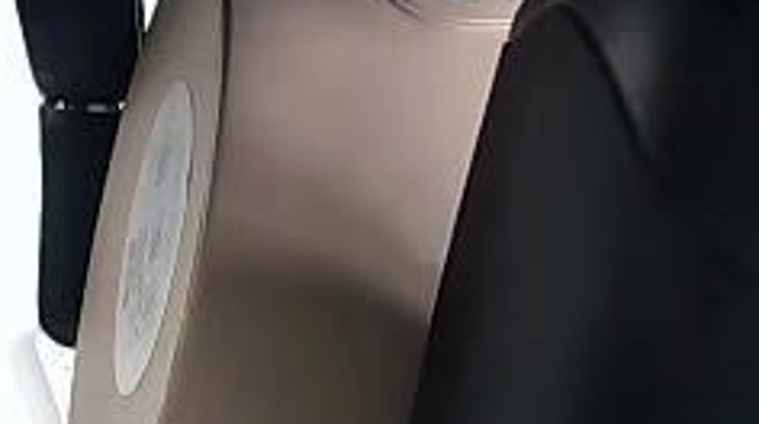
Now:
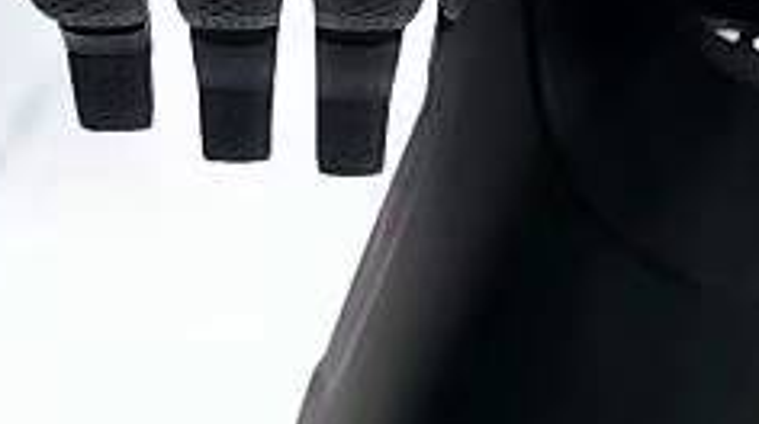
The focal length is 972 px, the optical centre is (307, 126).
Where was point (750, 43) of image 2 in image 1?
on the gripper
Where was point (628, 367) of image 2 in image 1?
on the gripper
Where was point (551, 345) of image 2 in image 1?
on the gripper
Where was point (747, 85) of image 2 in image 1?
on the gripper
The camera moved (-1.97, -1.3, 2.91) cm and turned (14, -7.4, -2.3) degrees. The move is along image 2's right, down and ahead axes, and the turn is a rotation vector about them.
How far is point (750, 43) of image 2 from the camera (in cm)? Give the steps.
In image 1: it moves with the camera, so can't triangulate
Depth by eye ≈ 5.7 cm
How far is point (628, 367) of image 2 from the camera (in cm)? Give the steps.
In image 1: it moves with the camera, so can't triangulate
Depth by eye ≈ 7.0 cm
